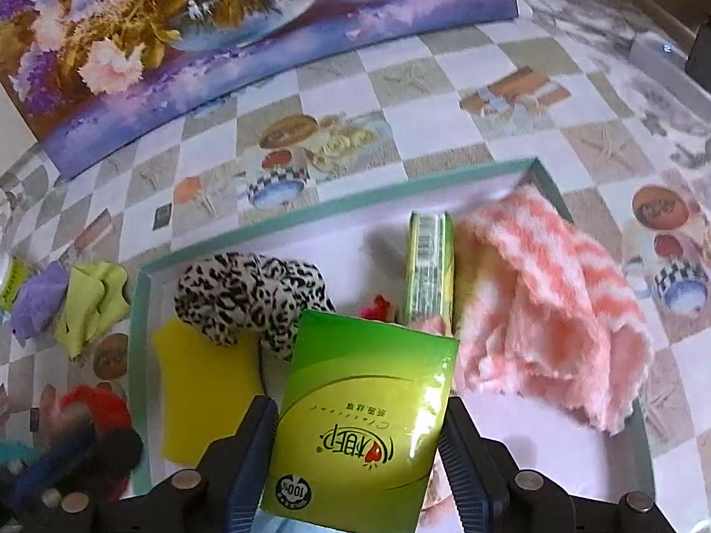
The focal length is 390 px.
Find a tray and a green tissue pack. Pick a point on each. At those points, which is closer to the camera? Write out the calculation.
Tray: at (354, 236), depth ≈ 25.9 cm
Green tissue pack: at (368, 388), depth ≈ 10.5 cm
Comparison: 10.5 < 25.9
Closer: green tissue pack
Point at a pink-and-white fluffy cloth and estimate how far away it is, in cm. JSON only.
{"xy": [552, 325], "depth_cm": 15.4}
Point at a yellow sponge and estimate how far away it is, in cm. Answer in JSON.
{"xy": [209, 383], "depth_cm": 21.0}
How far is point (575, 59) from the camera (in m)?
0.279
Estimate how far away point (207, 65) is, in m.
0.338
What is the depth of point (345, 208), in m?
0.248
